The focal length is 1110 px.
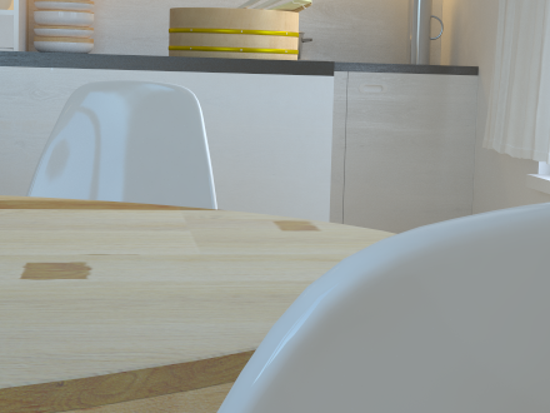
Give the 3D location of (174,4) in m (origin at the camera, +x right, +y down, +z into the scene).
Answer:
(-0.48, -0.96, 5.26)

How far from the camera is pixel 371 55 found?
5432 millimetres

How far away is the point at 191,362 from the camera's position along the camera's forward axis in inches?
32.5

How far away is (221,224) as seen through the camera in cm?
149

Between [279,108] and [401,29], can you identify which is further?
[401,29]

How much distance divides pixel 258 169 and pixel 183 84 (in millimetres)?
305

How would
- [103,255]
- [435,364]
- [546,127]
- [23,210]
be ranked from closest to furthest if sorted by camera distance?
[435,364], [103,255], [23,210], [546,127]

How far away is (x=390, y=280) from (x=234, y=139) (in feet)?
8.68

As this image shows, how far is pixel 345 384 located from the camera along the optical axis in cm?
35

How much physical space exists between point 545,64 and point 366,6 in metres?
1.67

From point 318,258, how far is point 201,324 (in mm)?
344

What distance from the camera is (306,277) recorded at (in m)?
1.14

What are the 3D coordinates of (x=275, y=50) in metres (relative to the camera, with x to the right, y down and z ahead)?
(0.00, -0.44, 3.08)

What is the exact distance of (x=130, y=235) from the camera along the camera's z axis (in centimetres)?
138

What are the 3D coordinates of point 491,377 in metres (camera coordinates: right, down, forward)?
(0.08, 0.06, 0.39)

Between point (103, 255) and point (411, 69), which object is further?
point (411, 69)

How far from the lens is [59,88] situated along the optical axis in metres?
2.90

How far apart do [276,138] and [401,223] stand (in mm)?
2053

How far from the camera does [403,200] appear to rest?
16.2 ft

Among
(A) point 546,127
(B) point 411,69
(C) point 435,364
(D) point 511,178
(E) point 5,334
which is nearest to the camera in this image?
(C) point 435,364

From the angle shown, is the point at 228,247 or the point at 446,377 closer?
the point at 446,377

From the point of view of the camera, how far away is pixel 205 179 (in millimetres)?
2095

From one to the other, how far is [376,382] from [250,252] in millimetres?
926
